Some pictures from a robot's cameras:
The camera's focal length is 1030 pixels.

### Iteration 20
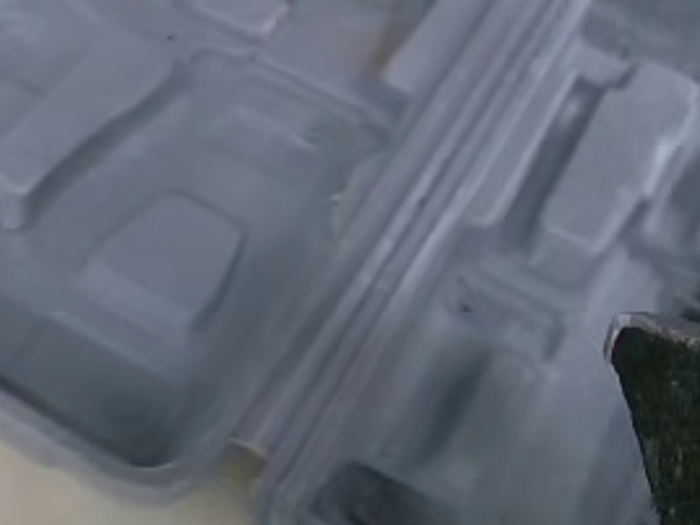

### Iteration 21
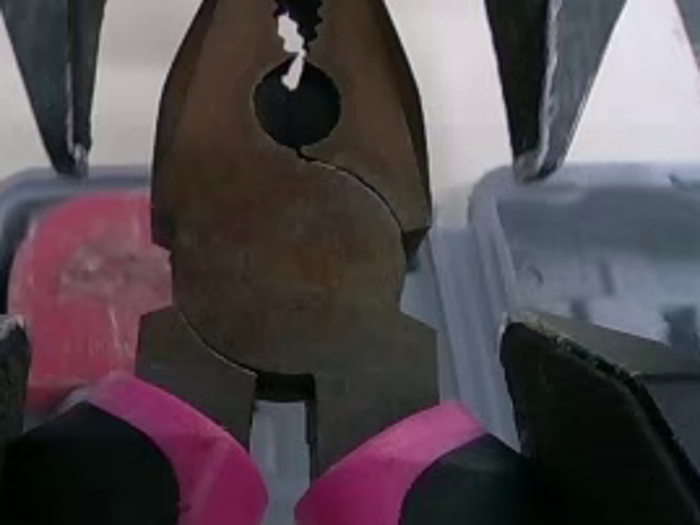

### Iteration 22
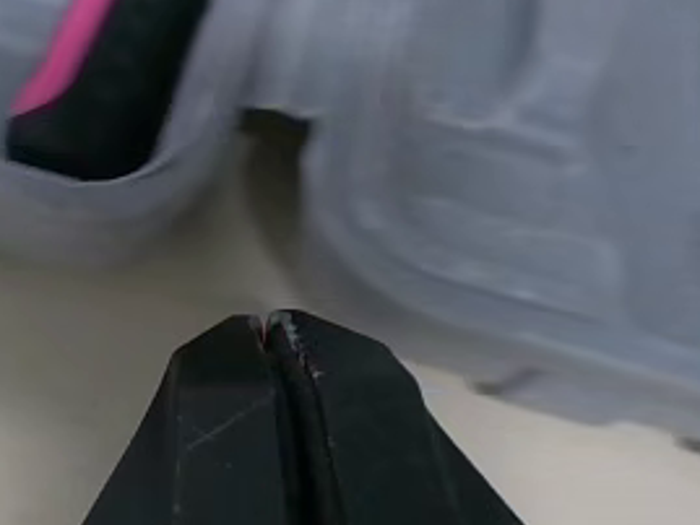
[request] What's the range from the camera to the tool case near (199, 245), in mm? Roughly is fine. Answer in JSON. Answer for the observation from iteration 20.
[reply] {"value_mm": 212}
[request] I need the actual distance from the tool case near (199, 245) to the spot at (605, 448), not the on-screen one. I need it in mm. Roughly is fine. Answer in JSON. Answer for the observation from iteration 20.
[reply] {"value_mm": 90}
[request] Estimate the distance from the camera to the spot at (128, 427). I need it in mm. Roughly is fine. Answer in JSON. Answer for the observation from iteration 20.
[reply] {"value_mm": 186}
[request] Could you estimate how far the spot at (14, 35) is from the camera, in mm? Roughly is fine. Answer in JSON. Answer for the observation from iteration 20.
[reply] {"value_mm": 232}
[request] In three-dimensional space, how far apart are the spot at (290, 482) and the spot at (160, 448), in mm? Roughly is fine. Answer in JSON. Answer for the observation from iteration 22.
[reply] {"value_mm": 11}
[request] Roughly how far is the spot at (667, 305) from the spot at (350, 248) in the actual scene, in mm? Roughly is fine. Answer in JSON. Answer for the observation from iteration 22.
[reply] {"value_mm": 47}
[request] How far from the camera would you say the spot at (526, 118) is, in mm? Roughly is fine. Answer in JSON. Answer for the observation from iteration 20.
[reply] {"value_mm": 239}
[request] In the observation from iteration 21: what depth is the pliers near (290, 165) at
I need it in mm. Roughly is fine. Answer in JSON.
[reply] {"value_mm": 106}
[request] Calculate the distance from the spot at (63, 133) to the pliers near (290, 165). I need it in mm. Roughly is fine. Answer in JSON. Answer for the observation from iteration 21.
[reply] {"value_mm": 26}
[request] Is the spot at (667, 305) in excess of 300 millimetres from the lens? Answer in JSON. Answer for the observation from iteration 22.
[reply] {"value": false}
